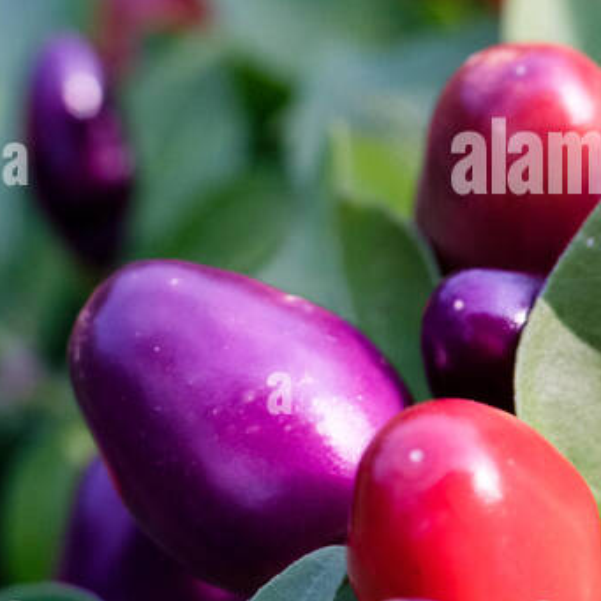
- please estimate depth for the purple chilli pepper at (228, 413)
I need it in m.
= 0.195
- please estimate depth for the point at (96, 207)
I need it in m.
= 0.275
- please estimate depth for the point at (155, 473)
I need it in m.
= 0.198
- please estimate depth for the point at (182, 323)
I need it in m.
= 0.197
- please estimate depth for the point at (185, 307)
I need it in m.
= 0.197
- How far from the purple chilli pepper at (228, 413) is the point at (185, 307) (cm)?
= 0.8
